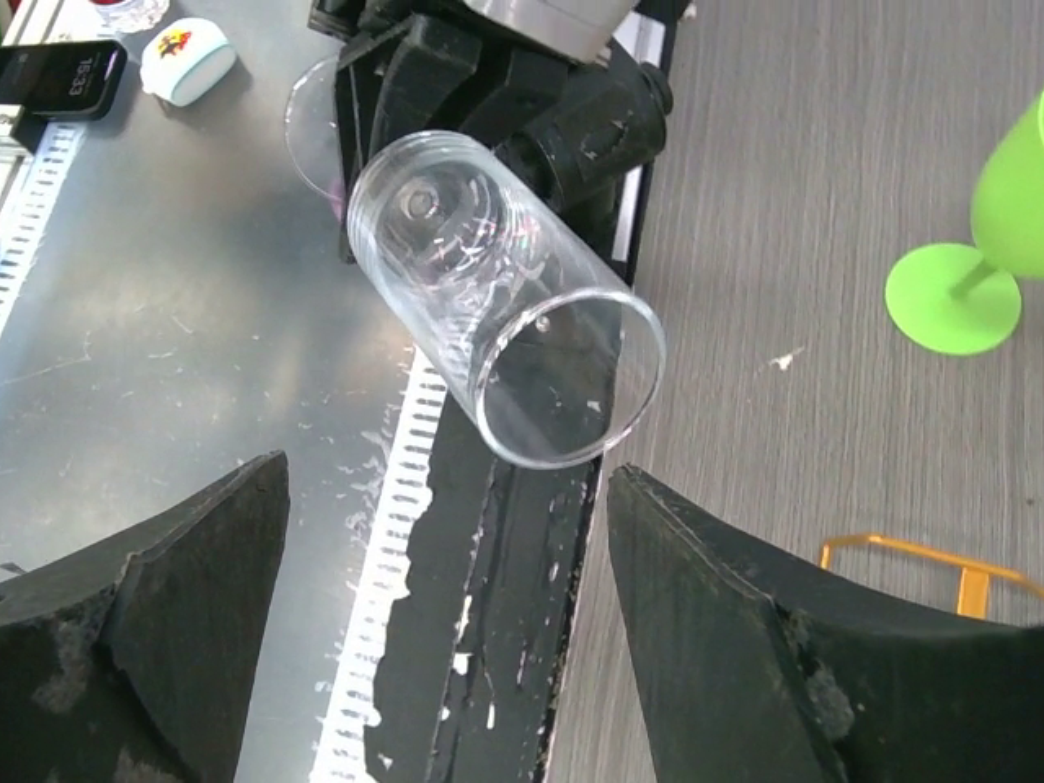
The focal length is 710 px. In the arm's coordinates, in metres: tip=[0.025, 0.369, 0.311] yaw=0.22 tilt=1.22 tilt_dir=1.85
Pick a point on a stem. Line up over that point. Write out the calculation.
Stem: at (973, 281)
Going straight down, the gripper lands at: (529, 582)
Offset right in the image: about 0.266 m
Offset up in the image: about 0.164 m
Image right, in the arm's axes = (cos(yaw), sin(yaw)) = (cos(0.22), sin(0.22)) = (0.976, 0.218)
Image up, in the arm's axes = (-sin(yaw), cos(yaw)) = (-0.218, 0.976)
Move = offset right * image right + offset up * image up = 0.266 * (0.976, 0.218) + 0.164 * (-0.218, 0.976) = (0.224, 0.218) m
New position = tip + move = (0.025, 0.369) + (0.224, 0.218) = (0.249, 0.587) m
Length of the move = sqrt(0.224^2 + 0.218^2) = 0.313 m
Lined up to begin with (within 0.02 m)? 0.313 >= 0.02, so no
